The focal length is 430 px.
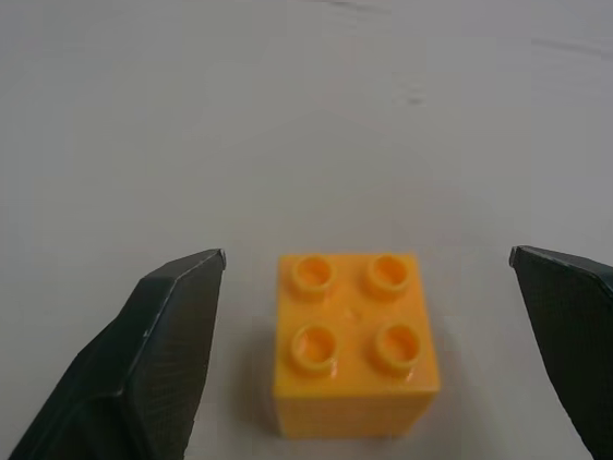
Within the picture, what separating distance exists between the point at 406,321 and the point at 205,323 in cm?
4.1

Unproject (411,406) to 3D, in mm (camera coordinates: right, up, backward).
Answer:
(22, -36, -88)

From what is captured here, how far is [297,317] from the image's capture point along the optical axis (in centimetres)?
9.1

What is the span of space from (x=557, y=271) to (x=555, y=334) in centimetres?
1.2

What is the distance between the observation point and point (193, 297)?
7.8 centimetres

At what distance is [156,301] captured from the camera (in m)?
0.067

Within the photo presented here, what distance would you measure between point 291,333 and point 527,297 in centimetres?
5.0

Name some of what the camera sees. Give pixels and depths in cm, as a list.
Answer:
- yellow-orange cube (356, 342): 8.8 cm

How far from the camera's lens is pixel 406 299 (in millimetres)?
94

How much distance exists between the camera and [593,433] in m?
0.068

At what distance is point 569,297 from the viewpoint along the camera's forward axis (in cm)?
7.5

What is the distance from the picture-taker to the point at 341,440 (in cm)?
10.0

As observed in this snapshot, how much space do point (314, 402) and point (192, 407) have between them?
0.024m

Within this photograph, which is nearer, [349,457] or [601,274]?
[601,274]

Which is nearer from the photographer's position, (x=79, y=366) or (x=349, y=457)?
(x=79, y=366)

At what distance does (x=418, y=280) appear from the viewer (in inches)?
3.79

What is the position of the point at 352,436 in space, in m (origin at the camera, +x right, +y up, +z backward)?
(0.011, -0.048, -0.099)
